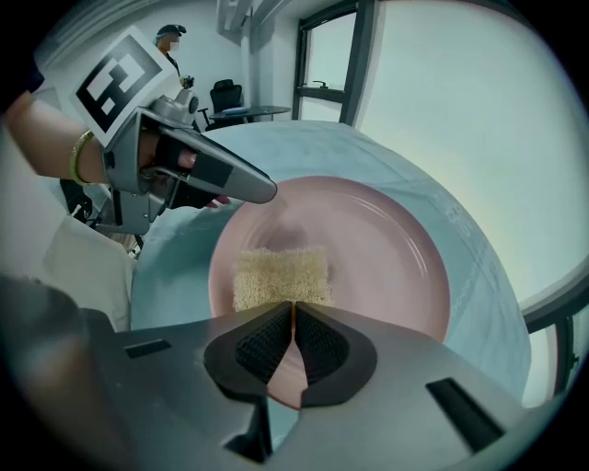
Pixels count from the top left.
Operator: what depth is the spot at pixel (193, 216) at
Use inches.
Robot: 6.9
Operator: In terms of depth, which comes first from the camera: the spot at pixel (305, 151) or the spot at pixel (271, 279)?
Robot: spot at pixel (271, 279)
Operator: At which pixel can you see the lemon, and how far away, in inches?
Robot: not visible
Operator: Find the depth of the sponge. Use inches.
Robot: 5.0
